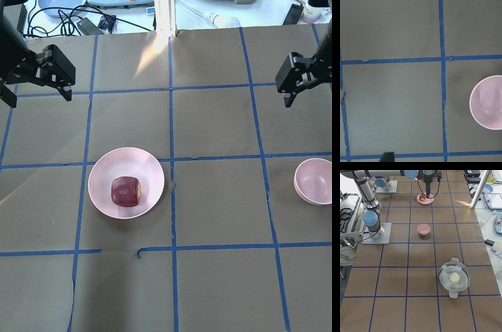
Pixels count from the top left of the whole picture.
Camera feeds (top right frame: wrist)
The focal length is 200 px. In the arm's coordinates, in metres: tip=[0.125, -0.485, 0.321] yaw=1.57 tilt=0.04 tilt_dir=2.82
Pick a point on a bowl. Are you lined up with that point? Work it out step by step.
Bowl: pixel (497, 102)
Going straight down, the gripper lands at: (444, 99)
Offset right in the image ≈ 0.125 m
Offset up in the image ≈ -0.010 m
Image right, in the arm's axes = (cos(yaw), sin(yaw)) = (cos(1.57), sin(1.57)) = (0.001, 1.000)
Image up, in the arm's axes = (-sin(yaw), cos(yaw)) = (-1.000, 0.001)
Move = offset right × image right + offset up × image up = 0.125 × (0.001, 1.000) + (-0.010) × (-1.000, 0.001) = (0.010, 0.125) m
Goal = tip + move = (0.125, -0.485) + (0.010, 0.125) = (0.135, -0.360) m
Distance to move = √(0.010² + 0.125²) = 0.125 m
Lined up (within 0.02 m)? 0.125 ≥ 0.02, so no
